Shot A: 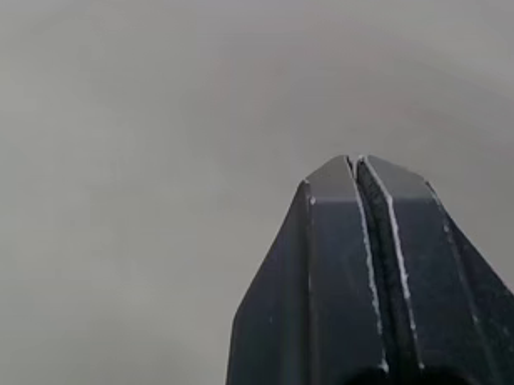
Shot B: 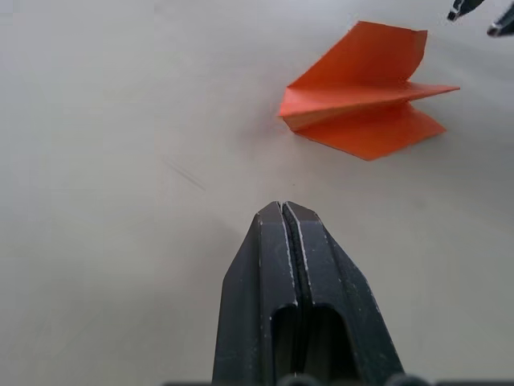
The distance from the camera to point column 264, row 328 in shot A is 0.066 meters.
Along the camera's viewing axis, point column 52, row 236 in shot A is 0.168 meters out.
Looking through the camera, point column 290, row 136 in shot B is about 0.189 meters away.
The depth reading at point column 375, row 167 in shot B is 0.183 meters.
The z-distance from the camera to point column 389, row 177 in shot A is 0.080 meters.
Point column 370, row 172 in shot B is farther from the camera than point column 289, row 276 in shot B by 0.119 meters.
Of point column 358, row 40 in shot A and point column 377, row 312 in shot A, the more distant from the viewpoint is point column 358, row 40 in shot A.
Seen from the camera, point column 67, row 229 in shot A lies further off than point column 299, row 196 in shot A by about 0.092 meters.
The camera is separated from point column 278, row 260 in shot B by 0.065 meters.
